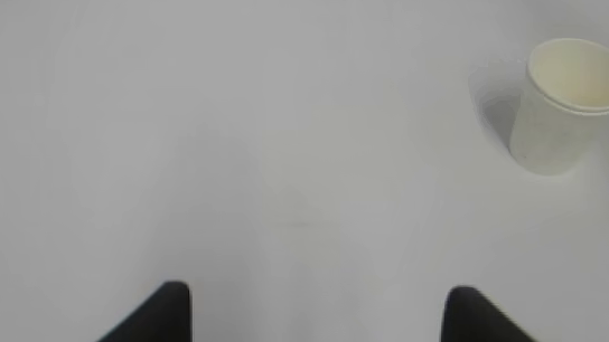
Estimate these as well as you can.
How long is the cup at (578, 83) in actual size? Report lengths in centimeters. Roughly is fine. 10 cm
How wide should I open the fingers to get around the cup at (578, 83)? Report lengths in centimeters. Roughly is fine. 6 cm
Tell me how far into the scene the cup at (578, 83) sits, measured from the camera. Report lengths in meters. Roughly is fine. 0.39 m
